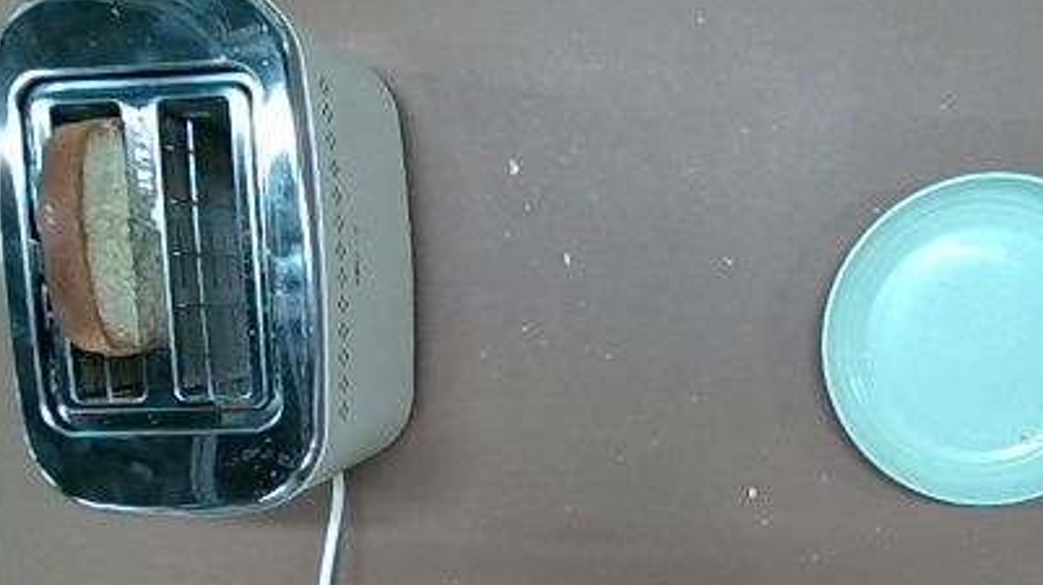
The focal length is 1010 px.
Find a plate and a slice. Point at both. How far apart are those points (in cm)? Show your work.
Plate: at (989, 339), depth ≈ 61.0 cm
Slice: at (100, 235), depth ≈ 42.9 cm
Gap across the image ≈ 44.9 cm
Depth gap = 61.0 − 42.9 = 18.1 cm
Straight-line distance = √(gap across the image² + depth gap²) = √(44.9² + 18.1²) = 48.4 cm
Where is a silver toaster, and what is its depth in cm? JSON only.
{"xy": [261, 136], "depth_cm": 45.2}
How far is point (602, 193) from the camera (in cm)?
62.3
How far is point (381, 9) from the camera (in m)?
0.62
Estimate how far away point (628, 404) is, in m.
0.64
